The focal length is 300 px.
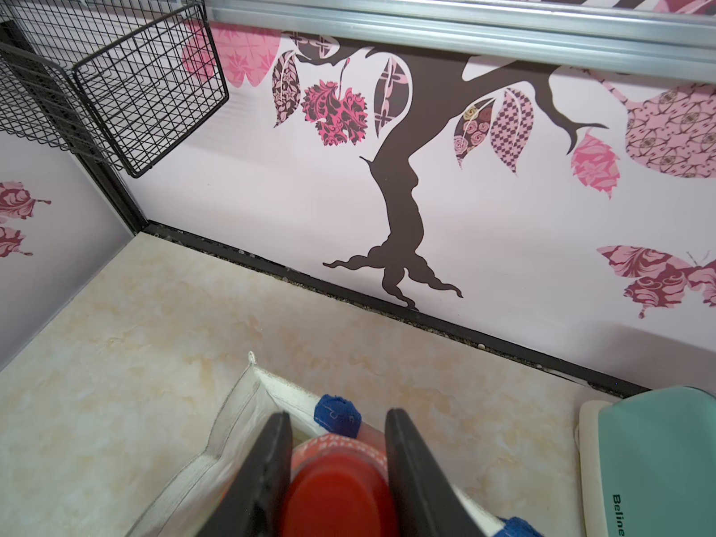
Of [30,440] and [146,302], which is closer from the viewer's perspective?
[30,440]

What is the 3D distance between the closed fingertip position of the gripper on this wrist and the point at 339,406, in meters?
0.150

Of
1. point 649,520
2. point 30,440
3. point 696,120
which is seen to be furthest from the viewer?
point 30,440

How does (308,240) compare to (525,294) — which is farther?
(308,240)

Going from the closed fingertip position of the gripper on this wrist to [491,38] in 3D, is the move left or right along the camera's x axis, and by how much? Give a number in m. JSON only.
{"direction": "right", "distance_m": 0.109}

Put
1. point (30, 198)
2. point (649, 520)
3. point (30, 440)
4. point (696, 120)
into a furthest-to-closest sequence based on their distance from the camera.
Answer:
point (30, 198) > point (30, 440) > point (649, 520) > point (696, 120)

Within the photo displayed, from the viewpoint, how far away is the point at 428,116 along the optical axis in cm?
33.3

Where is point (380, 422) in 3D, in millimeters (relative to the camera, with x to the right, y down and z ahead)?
(31, 211, 454)

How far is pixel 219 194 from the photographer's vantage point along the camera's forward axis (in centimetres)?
53.0

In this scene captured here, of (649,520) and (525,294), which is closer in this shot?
(649,520)

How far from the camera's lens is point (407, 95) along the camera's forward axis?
32.2 cm

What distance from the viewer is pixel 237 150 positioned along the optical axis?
1.458 feet

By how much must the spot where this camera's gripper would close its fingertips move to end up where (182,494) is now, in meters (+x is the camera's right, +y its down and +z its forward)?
(-0.119, 0.101, 0.114)

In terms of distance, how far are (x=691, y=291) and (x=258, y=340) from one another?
1.971 feet

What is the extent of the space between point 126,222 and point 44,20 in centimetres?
36.1

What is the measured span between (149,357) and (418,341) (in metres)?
0.451

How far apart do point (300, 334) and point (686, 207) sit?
1.660 ft

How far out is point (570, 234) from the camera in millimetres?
391

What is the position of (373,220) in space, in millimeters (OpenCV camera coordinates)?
(22, -71, 470)

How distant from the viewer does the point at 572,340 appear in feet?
1.706

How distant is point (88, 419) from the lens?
427mm

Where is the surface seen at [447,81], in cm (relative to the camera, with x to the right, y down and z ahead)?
(8.8, -17.6, 30.2)

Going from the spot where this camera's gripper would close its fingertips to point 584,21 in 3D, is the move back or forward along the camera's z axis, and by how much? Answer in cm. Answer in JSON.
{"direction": "forward", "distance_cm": 12.4}

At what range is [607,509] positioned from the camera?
1.242 ft

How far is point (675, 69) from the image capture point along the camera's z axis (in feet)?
0.714

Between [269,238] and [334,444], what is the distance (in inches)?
20.80

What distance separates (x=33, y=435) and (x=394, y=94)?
2.135 ft
